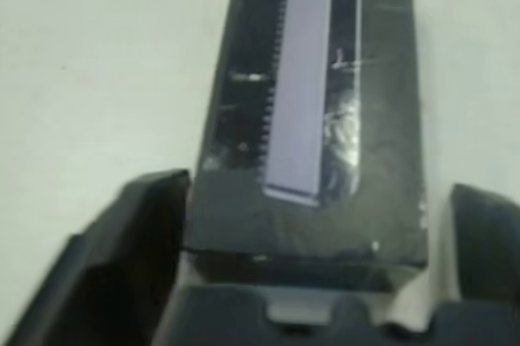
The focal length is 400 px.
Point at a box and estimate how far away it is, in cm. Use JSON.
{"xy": [308, 196], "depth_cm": 8.9}
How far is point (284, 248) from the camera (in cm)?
8.5
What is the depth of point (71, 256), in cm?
7.3
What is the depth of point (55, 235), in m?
0.11
